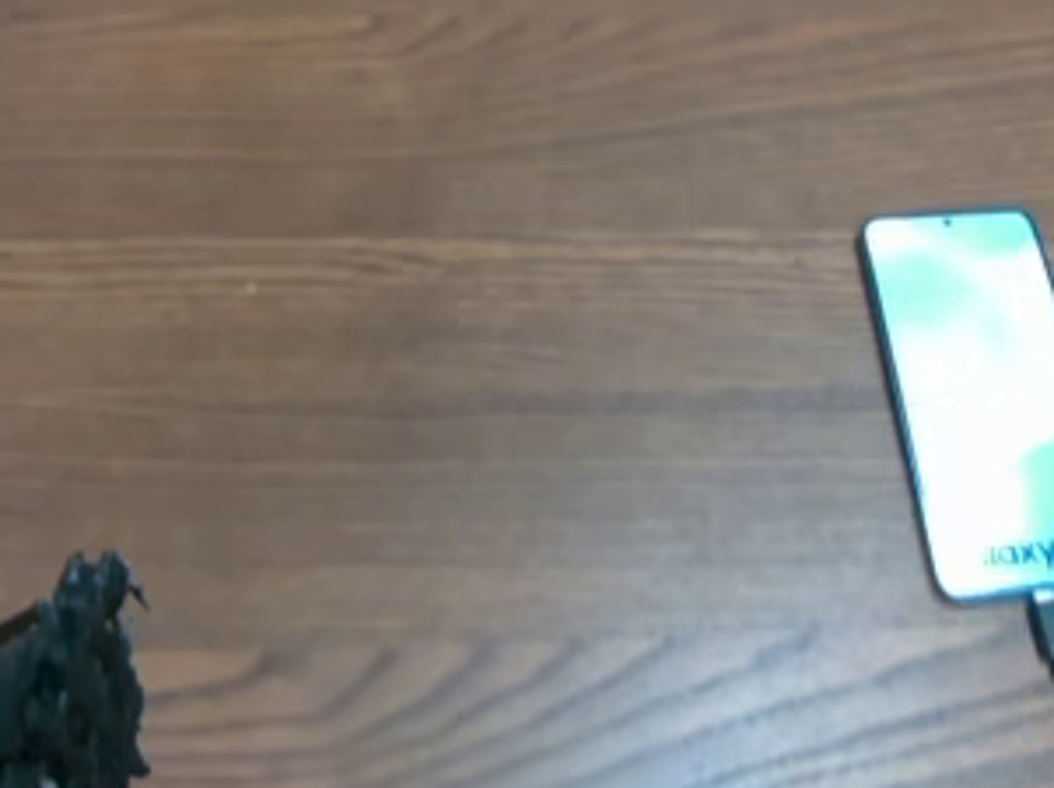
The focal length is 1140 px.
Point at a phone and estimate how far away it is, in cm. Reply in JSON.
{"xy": [1020, 509], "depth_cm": 41.4}
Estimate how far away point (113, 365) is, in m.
0.42
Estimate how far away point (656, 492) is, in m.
0.41
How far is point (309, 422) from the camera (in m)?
0.42
